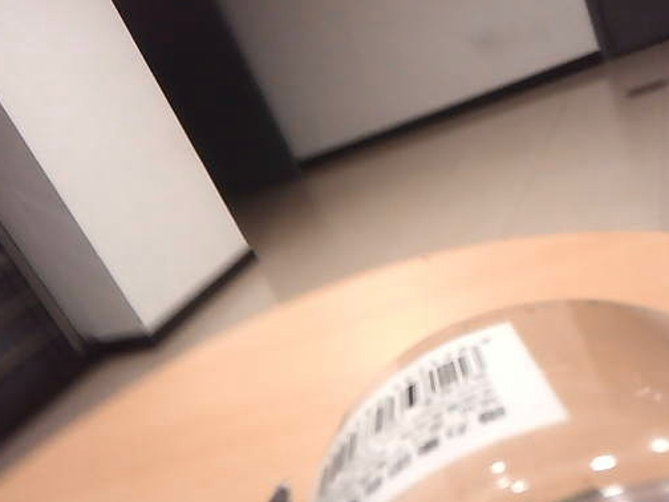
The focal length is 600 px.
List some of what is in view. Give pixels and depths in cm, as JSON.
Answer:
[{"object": "jar", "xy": [543, 450], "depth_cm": 7.4}]

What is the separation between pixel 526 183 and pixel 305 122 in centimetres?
251.9

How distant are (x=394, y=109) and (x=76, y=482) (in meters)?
4.329

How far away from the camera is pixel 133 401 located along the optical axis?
0.618 meters

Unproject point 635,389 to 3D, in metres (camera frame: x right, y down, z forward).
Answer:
(0.041, 0.019, 0.081)

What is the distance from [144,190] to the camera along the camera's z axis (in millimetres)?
3108

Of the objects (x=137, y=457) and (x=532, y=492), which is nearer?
(x=532, y=492)

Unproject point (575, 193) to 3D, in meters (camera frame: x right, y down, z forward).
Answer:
(0.987, -0.237, 2.451)

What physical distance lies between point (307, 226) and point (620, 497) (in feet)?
12.132

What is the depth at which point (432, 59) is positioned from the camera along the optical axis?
14.138ft

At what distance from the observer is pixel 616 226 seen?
206.3 centimetres

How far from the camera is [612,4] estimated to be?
367.1 centimetres

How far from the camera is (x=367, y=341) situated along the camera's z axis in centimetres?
51.5

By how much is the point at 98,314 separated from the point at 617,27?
11.290ft

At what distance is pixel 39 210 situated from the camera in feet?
9.408

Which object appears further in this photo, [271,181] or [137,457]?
[271,181]

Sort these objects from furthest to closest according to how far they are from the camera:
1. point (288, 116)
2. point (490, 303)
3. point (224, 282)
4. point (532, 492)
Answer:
1. point (288, 116)
2. point (224, 282)
3. point (490, 303)
4. point (532, 492)

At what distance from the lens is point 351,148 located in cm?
490.0
